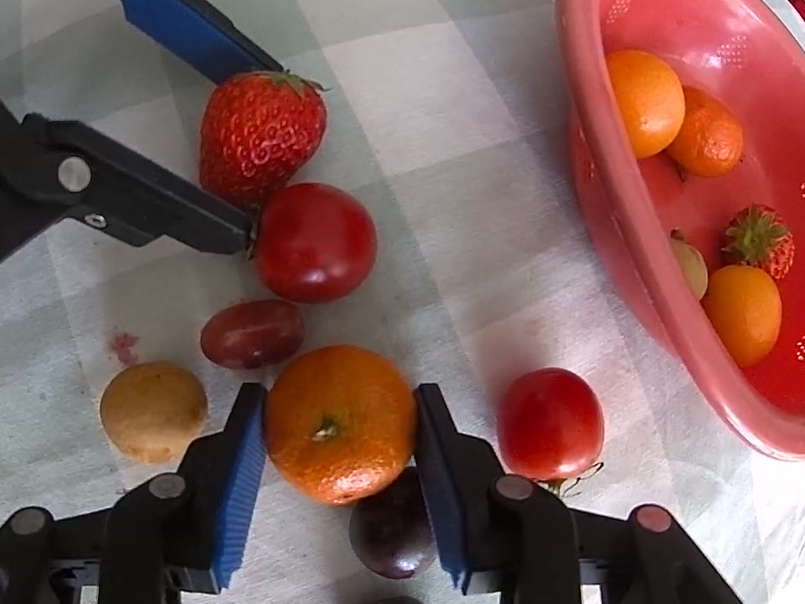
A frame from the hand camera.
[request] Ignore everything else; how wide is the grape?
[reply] 0.017 m.
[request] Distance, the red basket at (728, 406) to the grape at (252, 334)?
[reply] 0.117 m.
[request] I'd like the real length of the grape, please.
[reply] 0.027 m.
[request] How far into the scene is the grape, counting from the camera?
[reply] 0.116 m.
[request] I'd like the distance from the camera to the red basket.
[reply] 0.080 m.
